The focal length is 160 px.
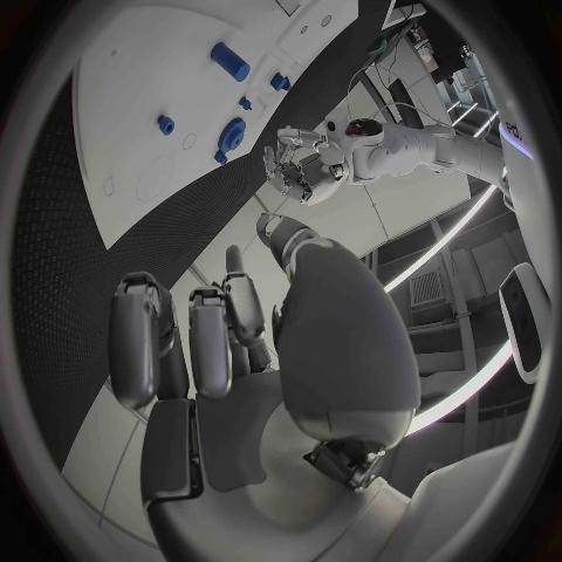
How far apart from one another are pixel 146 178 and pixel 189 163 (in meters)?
0.09

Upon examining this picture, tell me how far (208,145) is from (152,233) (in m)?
0.20

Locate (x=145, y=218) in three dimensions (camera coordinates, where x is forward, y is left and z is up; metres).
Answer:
(0.218, 0.239, 0.090)

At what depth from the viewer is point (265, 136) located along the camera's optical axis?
0.43 meters

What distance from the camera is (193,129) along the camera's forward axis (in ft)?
0.52

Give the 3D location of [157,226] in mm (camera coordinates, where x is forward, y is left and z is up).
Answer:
(280, 264, 95)

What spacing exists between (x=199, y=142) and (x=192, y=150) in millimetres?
15

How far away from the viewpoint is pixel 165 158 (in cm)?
15.6

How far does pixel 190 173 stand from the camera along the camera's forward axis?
0.787ft

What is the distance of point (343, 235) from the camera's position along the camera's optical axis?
1.23 meters

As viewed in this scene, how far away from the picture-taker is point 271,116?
0.31m

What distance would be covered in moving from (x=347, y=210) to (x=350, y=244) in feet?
0.76

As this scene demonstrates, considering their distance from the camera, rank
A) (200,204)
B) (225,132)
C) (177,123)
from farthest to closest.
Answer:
(200,204)
(225,132)
(177,123)

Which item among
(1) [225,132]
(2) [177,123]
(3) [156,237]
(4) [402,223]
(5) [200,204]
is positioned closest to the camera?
(2) [177,123]

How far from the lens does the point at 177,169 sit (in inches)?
7.77

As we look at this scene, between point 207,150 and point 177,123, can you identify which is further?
point 207,150

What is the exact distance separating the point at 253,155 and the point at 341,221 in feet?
3.07

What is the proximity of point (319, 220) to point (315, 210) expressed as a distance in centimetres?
7.3

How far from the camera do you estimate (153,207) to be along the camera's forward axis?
0.21 metres

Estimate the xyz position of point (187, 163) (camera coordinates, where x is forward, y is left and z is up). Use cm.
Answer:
(21.0, 14.9, 15.6)

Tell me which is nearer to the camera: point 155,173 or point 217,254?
point 155,173

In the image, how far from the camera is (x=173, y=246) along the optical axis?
1.483ft
